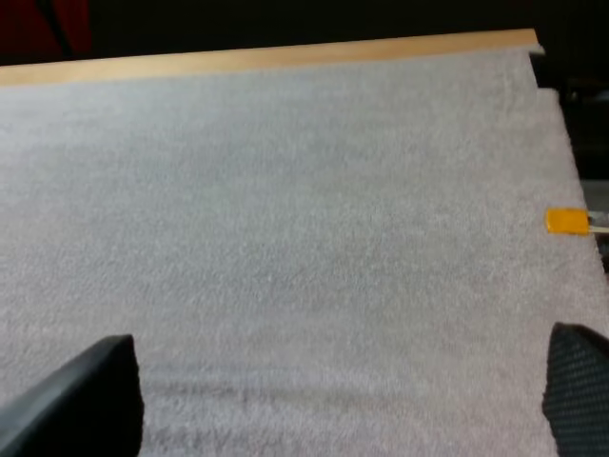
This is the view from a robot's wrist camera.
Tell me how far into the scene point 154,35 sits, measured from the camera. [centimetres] 119.9
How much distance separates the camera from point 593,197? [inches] 20.5
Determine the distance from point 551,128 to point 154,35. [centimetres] 88.8
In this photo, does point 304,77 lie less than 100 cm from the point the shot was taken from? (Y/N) Y.
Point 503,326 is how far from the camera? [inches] 17.4
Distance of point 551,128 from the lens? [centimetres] 58.4
